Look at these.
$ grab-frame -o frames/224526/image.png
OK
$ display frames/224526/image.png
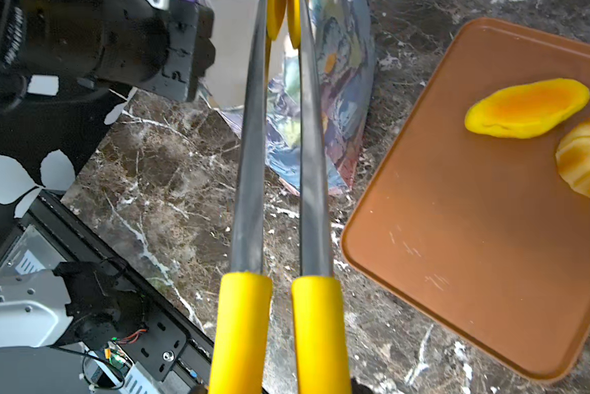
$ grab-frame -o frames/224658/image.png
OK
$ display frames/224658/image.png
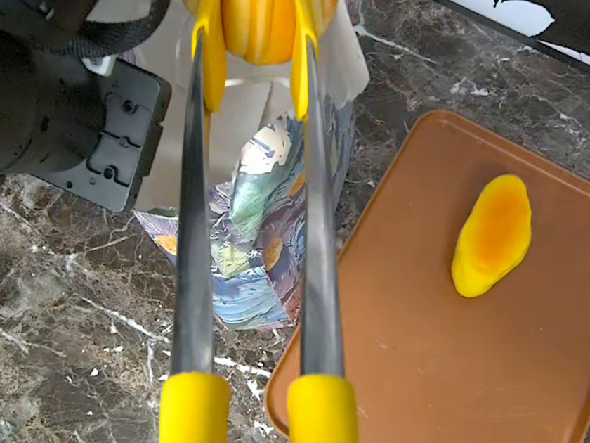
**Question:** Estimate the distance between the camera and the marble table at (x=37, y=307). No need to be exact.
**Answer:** 49 cm

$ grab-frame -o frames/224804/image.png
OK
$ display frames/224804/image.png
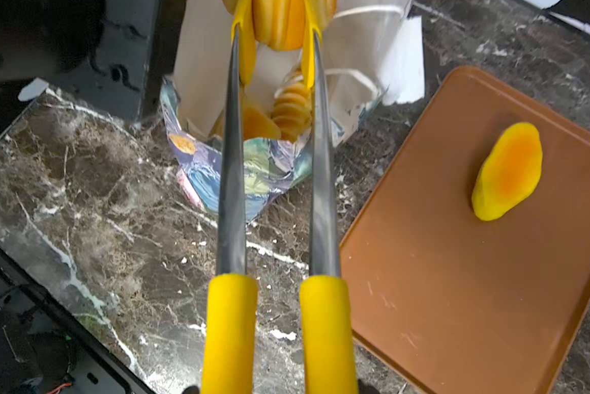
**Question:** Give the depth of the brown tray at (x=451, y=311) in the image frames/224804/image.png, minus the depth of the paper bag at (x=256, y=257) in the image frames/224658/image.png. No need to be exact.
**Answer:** 8 cm

